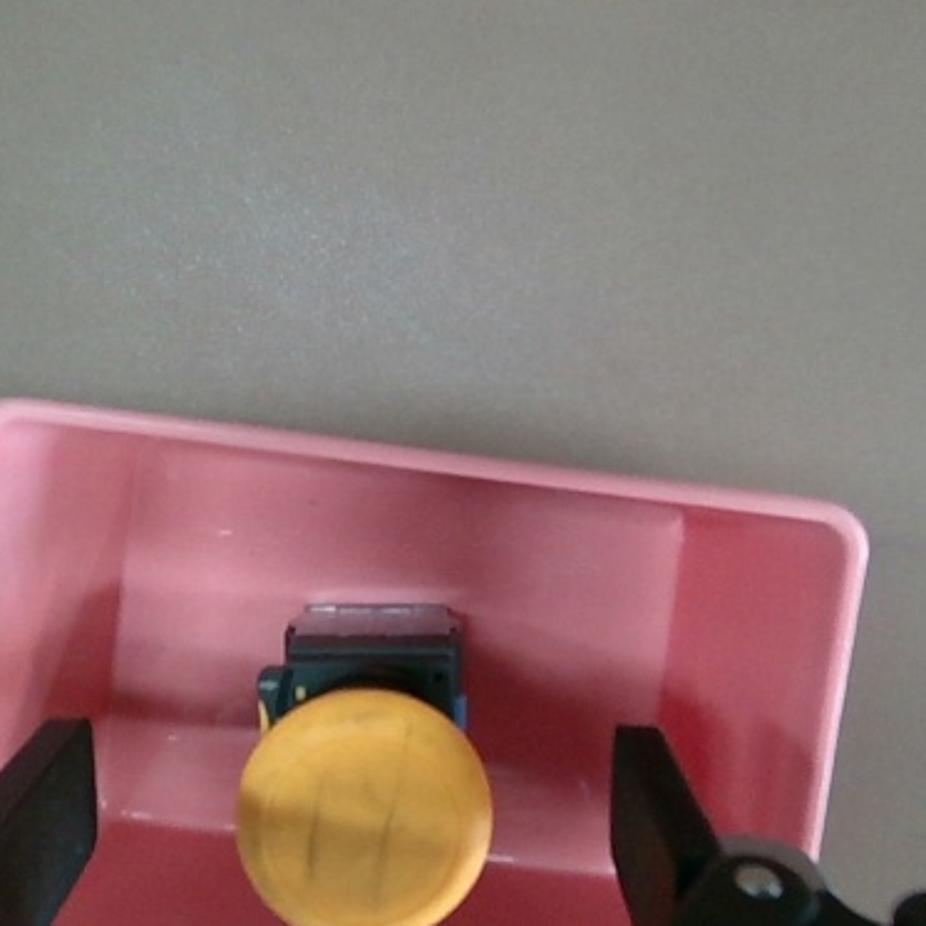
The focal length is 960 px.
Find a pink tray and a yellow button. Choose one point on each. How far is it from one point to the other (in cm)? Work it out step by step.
Pink tray: pixel (140, 552), depth: about 21.9 cm
Yellow button: pixel (366, 793), depth: about 14.0 cm
Offset in the image plane: about 6.1 cm
Depth offset = 21.9 - 14.0 = 7.9 cm
Distance = sqrt(offset in the image plane^2 + depth offset^2) = sqrt(6.1^2 + 7.9^2) = 10.0 cm
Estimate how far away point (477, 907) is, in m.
0.210
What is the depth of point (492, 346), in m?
0.221
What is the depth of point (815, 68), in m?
0.221
